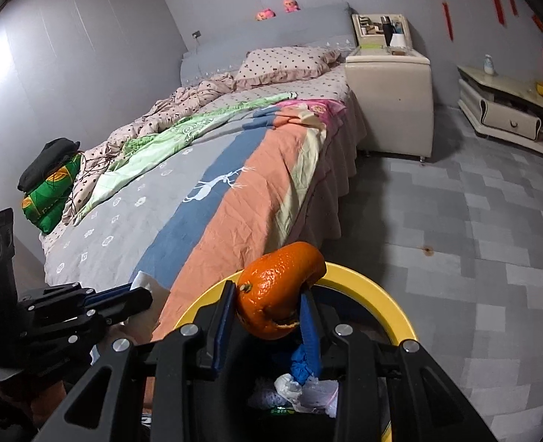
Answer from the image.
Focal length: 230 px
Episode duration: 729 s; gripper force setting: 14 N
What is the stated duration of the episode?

729 s

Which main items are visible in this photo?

A bed, a pillow, a bedside cabinet, a bin, a gripper, a shiny orange-brown object and a low table

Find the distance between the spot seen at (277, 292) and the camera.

About 4.1 in.

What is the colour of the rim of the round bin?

Yellow

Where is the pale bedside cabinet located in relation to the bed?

The pale bedside cabinet is next to the bed, near the pillow end.

